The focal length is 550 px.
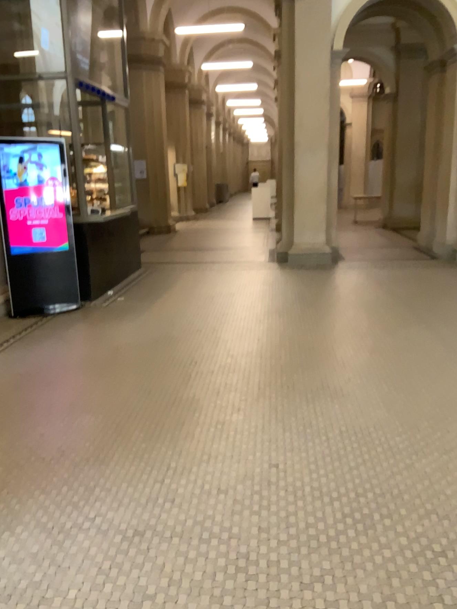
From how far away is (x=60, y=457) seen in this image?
9.42 feet

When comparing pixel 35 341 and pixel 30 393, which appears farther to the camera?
pixel 35 341

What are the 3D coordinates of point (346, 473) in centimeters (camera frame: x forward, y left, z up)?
(266, -57, -81)

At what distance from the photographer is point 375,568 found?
6.61ft

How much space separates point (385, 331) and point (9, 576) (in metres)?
3.68

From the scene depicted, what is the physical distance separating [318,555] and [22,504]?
1333 millimetres

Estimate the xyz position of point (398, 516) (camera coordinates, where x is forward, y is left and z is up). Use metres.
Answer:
(2.31, -0.71, -0.89)

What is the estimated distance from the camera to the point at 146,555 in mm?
2120

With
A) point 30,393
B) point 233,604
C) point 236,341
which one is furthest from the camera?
point 236,341

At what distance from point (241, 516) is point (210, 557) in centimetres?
28

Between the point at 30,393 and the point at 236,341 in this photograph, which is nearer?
the point at 30,393

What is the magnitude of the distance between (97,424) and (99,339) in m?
1.78

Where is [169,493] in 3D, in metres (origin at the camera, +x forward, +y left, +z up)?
(2.52, 0.27, -0.87)

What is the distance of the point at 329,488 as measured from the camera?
2.53 metres

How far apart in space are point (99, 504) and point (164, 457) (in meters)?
0.47

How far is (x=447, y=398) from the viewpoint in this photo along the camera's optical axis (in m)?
3.51

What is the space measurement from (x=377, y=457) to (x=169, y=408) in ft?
4.29

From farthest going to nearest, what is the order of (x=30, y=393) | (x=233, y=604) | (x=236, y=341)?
(x=236, y=341)
(x=30, y=393)
(x=233, y=604)

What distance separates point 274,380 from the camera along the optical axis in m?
3.88

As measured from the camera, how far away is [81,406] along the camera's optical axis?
3512mm

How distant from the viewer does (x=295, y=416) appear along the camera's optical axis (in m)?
3.30

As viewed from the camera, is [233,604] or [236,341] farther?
[236,341]

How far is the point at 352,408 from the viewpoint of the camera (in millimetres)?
3389
